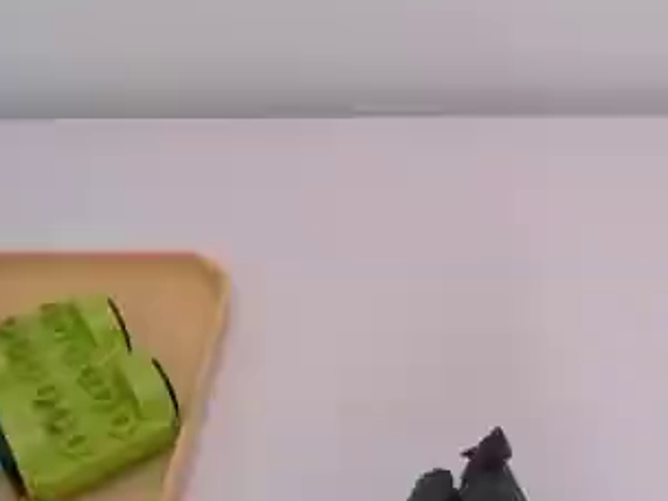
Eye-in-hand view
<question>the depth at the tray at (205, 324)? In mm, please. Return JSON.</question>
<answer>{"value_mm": 408}</answer>
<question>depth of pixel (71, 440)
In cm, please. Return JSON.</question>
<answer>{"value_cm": 33.1}</answer>
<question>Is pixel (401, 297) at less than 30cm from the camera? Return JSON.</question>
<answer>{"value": false}</answer>
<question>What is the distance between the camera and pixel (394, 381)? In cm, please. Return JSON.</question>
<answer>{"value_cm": 37.1}</answer>
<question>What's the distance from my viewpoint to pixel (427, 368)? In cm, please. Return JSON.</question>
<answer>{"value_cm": 37.5}</answer>
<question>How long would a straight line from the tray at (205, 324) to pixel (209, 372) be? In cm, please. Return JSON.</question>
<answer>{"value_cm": 3.0}</answer>
